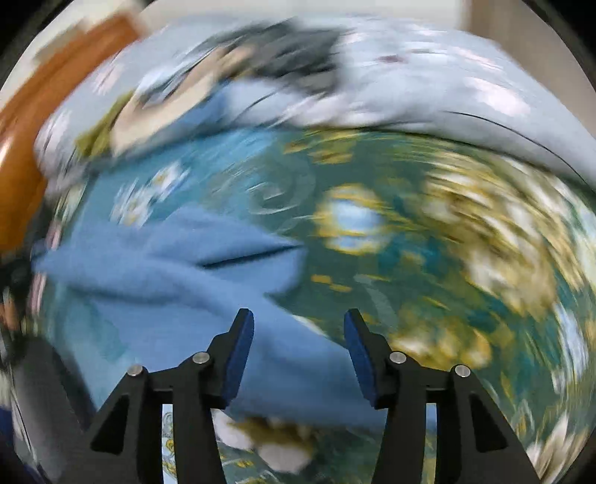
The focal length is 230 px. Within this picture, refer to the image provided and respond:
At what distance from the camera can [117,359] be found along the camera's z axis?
214mm

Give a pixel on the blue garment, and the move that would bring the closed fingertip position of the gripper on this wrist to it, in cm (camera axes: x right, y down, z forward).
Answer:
(168, 261), offset (-14.8, -2.8, 10.3)

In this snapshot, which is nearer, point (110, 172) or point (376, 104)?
point (376, 104)

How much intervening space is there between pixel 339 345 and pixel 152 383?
0.15m

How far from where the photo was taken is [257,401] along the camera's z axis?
0.541 feet

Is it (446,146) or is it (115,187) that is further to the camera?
(115,187)

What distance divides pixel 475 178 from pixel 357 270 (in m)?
0.20

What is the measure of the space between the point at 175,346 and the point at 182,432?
197 millimetres

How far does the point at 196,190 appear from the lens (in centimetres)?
28.7

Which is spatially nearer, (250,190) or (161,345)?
(161,345)

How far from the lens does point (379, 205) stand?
0.727 feet

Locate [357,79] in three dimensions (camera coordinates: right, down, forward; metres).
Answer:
(0.086, -0.248, 0.244)

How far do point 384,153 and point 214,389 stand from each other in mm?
283

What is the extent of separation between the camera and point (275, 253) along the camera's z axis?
22.5 cm

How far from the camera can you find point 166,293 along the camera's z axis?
22.9cm

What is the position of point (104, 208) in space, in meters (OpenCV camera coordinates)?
(-0.410, -0.097, 0.351)

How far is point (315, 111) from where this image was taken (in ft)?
0.89

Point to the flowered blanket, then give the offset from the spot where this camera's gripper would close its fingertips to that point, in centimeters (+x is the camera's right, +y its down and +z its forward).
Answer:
(465, 242), offset (17.3, -4.8, 5.8)

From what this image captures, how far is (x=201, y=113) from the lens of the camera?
11.99 inches
